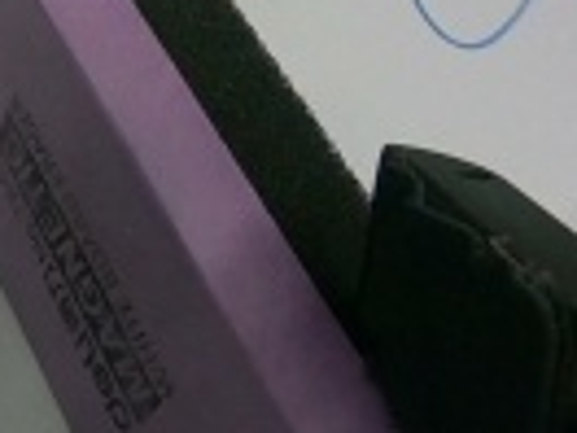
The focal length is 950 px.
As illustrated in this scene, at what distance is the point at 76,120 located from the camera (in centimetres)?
10.8

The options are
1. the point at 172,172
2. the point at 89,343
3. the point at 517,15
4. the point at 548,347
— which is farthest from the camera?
the point at 517,15

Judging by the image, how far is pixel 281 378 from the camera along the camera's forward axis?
9.4 cm

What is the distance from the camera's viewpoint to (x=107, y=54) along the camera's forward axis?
4.16 inches

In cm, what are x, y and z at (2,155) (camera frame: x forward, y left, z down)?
(14.0, 4.3, -0.9)

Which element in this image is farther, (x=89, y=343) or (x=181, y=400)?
(x=89, y=343)

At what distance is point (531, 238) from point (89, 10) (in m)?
0.054

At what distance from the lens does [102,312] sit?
0.129 m

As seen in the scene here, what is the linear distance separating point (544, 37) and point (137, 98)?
156mm

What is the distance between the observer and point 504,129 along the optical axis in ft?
0.714

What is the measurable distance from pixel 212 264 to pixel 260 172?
1.3 cm

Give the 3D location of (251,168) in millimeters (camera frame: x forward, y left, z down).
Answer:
(104, 4, -5)

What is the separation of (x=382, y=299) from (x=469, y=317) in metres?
0.013

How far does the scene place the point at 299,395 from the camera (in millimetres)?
94

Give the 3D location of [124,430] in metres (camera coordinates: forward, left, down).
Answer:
(0.132, 0.023, 0.030)

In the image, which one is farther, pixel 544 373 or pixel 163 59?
pixel 163 59

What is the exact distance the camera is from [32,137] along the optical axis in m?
0.129

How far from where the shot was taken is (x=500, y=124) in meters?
0.218

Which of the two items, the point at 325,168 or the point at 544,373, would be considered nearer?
the point at 544,373

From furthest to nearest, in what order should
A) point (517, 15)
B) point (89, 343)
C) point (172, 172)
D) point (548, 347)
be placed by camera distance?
point (517, 15)
point (89, 343)
point (172, 172)
point (548, 347)

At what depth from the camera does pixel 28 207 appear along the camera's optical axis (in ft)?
0.451

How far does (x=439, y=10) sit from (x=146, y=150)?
14.4 cm
